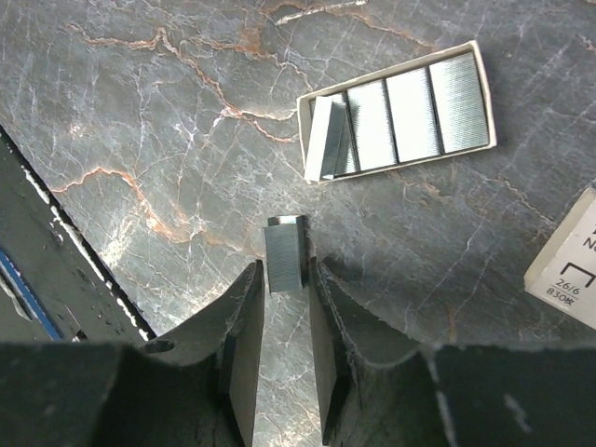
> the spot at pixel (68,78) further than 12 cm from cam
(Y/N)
Y
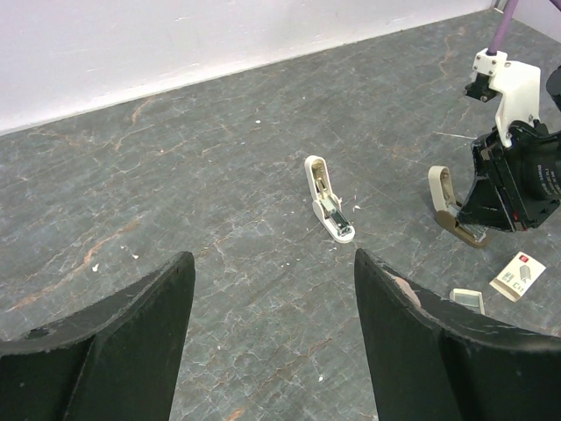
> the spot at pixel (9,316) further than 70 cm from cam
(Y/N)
N
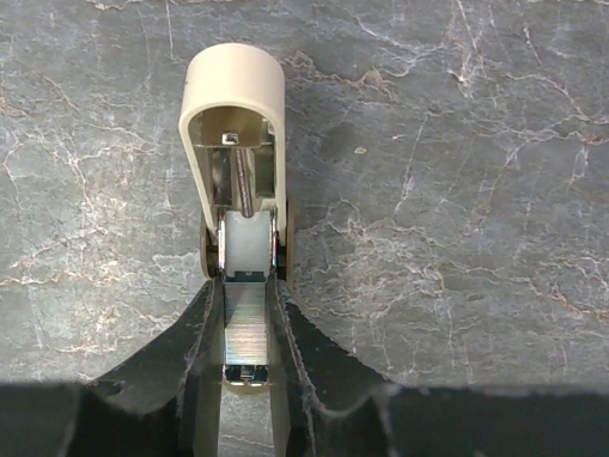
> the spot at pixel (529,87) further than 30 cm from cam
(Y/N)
N
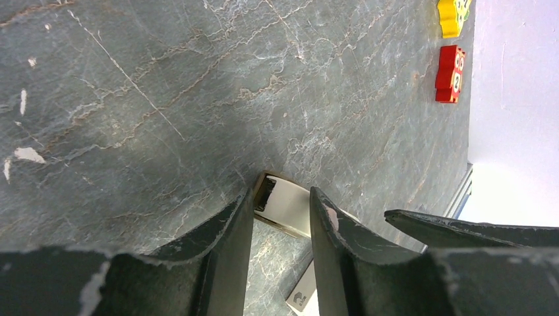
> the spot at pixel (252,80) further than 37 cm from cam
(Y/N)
N
